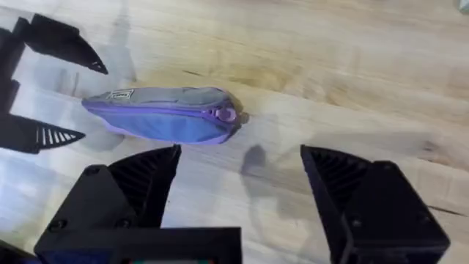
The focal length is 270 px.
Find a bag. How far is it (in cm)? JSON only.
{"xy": [186, 114], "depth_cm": 33.8}
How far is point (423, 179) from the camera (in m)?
0.363
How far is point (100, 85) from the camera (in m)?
0.476
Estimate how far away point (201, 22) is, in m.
0.447
